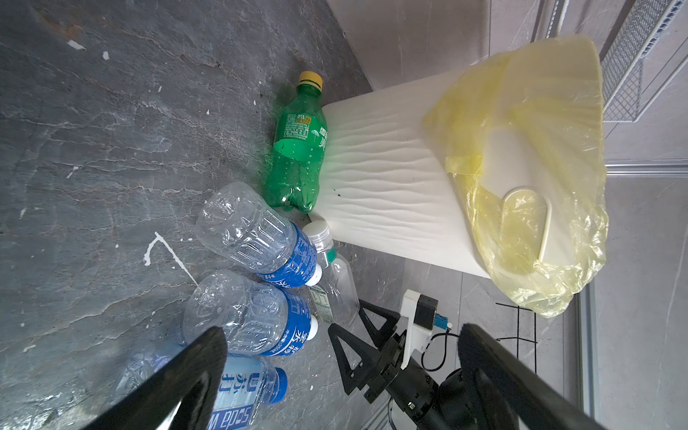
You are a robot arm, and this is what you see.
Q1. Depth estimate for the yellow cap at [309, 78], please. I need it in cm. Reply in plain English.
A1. It's about 29.6cm away.

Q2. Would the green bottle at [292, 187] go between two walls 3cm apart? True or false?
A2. False

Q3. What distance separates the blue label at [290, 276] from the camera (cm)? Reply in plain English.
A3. Roughly 25.6cm.

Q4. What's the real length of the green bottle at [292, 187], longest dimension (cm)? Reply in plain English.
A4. It's 15.8cm long.

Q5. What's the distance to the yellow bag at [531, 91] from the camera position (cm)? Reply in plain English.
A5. Estimated at 20.0cm.

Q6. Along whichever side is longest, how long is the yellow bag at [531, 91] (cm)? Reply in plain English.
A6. I'd put the yellow bag at [531, 91] at 20.7cm.

